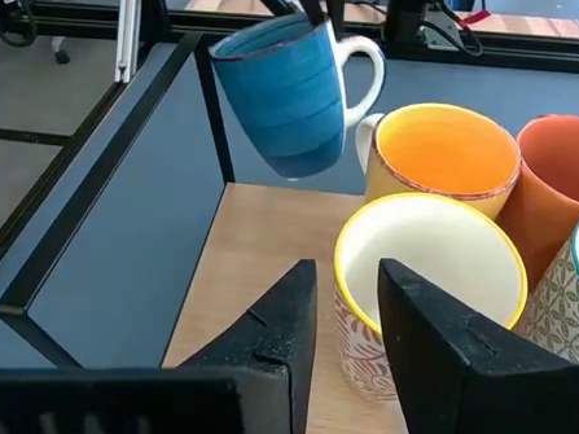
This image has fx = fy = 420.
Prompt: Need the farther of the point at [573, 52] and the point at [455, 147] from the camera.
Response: Probably the point at [573, 52].

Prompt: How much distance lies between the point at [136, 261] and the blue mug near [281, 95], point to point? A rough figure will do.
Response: roughly 19 cm

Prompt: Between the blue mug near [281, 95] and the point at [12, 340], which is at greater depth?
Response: I'd go with the point at [12, 340].

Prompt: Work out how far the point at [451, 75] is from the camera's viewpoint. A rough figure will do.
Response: It's roughly 54 cm from the lens.

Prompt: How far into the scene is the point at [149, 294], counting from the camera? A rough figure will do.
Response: I'd estimate 34 cm.

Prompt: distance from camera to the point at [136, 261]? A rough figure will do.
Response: It's 36 cm away.

